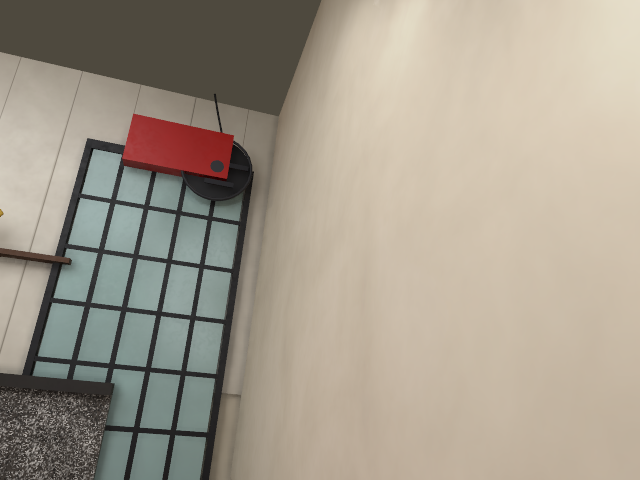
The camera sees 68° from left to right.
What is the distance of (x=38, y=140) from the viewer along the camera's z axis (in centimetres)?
238.6

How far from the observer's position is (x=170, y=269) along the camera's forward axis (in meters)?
2.36

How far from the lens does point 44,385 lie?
2.01 metres

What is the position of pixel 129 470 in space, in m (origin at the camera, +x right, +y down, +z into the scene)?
(-0.831, 1.006, 2.067)

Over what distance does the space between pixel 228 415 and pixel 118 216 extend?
111.8cm

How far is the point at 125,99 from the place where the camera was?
8.439 ft

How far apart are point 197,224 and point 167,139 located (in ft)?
1.53

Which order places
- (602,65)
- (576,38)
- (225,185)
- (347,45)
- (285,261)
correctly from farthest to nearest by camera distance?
(225,185) → (285,261) → (347,45) → (576,38) → (602,65)

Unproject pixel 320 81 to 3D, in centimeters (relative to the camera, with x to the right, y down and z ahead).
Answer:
(0.2, -55.5, 165.9)

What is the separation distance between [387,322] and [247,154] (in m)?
1.98

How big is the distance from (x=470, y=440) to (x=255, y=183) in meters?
2.28

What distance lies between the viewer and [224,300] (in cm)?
238.7

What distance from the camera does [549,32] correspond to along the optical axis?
0.47m

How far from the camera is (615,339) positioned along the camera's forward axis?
33.8 centimetres

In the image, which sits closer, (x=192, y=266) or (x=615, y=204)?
(x=615, y=204)

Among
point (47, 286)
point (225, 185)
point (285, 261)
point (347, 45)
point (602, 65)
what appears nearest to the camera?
point (602, 65)

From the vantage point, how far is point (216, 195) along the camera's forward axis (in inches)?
97.66

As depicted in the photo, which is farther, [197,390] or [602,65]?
[197,390]

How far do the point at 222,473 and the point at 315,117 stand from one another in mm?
1670

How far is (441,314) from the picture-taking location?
1.907ft

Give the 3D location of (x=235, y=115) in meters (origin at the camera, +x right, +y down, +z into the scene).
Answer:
(-0.486, -0.716, 2.725)

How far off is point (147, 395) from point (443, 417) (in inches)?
76.72

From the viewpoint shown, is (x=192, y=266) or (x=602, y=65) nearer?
(x=602, y=65)
